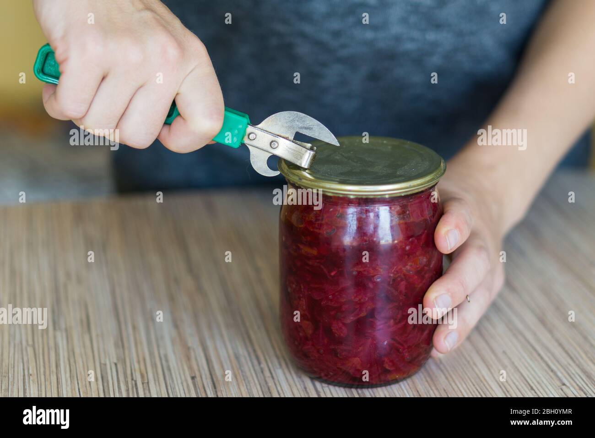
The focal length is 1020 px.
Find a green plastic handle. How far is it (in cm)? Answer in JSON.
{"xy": [229, 115], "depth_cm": 53.8}
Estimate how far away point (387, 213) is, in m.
0.520
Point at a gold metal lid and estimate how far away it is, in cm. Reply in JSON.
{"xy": [368, 167], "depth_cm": 53.4}
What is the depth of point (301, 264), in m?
0.541
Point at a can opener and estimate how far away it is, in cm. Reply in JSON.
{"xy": [238, 127], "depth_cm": 53.9}
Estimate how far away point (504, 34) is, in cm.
75.6
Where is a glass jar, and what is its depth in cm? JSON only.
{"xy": [359, 260], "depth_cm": 52.5}
